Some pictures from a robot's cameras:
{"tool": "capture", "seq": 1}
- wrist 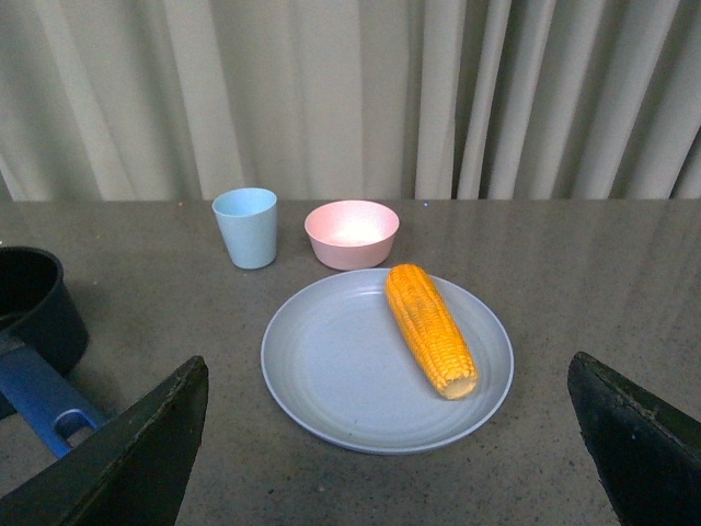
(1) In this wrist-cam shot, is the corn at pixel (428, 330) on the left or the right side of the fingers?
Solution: That's right.
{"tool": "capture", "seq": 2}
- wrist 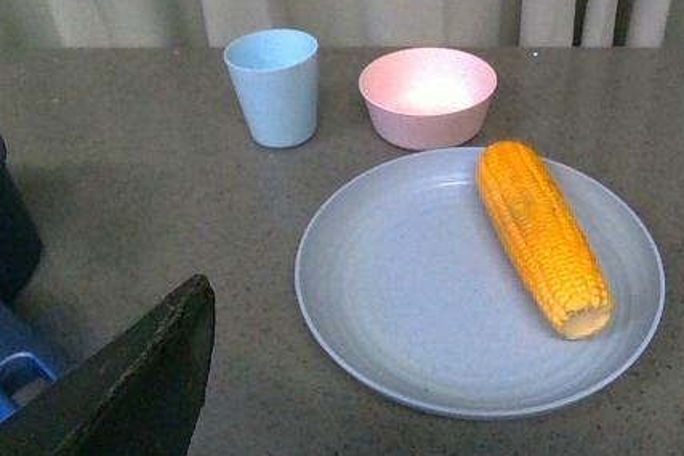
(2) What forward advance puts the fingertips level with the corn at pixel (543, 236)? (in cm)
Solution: Roughly 23 cm ahead of the tips.
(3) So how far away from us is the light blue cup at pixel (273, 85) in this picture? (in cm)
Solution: Somewhere near 51 cm.
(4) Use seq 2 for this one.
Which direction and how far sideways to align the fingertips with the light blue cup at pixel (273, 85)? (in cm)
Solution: For the light blue cup at pixel (273, 85): 13 cm left.
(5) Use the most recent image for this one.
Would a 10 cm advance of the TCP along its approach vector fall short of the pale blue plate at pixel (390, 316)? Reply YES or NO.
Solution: YES.
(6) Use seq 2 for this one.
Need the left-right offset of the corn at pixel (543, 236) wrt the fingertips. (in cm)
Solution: Maybe 6 cm right.
